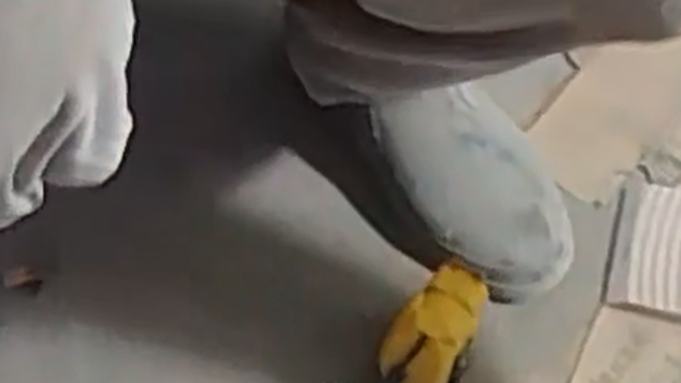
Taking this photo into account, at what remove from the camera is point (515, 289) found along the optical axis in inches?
25.97

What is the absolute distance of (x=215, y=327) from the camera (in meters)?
0.677

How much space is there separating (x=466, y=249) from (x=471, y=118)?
8.8cm

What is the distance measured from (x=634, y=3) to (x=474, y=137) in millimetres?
359

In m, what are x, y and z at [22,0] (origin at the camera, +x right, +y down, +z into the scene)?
(-0.069, -0.041, 0.244)

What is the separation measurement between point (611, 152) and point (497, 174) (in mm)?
118

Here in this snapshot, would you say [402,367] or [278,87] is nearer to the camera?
[402,367]

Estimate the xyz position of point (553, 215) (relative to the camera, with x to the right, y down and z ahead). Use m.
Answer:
(0.132, 0.015, 0.681)

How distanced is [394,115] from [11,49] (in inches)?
17.88

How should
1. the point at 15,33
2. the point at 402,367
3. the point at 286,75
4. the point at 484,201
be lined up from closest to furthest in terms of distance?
the point at 15,33
the point at 402,367
the point at 484,201
the point at 286,75

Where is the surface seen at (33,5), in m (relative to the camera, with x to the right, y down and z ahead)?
(-0.068, -0.041, 0.247)

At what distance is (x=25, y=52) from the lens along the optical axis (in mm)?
249

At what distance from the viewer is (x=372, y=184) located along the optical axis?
70.9cm

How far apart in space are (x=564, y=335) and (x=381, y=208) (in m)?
0.139

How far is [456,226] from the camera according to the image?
668mm

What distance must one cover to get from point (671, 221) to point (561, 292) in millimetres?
102

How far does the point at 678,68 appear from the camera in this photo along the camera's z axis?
0.812 m

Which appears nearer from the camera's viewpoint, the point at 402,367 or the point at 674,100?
the point at 402,367

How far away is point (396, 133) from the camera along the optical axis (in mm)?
683

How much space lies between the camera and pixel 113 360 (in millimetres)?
648

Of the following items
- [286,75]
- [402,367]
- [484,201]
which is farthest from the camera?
[286,75]

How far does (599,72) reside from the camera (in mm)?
796
